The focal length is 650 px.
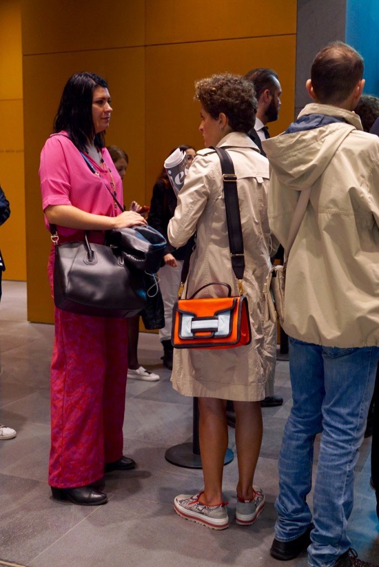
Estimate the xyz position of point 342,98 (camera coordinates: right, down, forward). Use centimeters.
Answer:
(50, -60, 212)

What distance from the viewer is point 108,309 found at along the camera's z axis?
260 cm

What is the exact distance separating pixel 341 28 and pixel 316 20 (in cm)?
24

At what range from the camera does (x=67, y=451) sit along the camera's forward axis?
279cm

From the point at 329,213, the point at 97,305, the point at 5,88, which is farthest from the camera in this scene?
the point at 5,88

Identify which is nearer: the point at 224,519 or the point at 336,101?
the point at 336,101

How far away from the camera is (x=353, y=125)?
6.93 feet

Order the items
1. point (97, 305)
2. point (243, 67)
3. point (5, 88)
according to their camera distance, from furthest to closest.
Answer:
1. point (5, 88)
2. point (243, 67)
3. point (97, 305)

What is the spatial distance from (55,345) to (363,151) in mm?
1539

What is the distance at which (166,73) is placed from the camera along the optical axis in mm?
6047

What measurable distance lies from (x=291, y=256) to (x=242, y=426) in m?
0.82

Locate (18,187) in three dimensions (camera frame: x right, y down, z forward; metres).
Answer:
(-2.56, -1.43, 9.77)

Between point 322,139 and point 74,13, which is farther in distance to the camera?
point 74,13

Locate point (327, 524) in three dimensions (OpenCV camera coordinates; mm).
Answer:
(448, 780, 2119)

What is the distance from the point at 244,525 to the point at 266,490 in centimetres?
36

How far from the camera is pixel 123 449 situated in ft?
11.2

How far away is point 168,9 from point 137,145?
1255mm

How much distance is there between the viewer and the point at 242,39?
571cm

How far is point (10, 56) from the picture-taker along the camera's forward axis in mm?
9711

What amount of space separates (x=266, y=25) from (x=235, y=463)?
12.8 feet

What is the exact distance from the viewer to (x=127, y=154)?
625 centimetres

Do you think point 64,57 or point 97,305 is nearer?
point 97,305

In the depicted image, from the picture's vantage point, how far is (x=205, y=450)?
262 cm
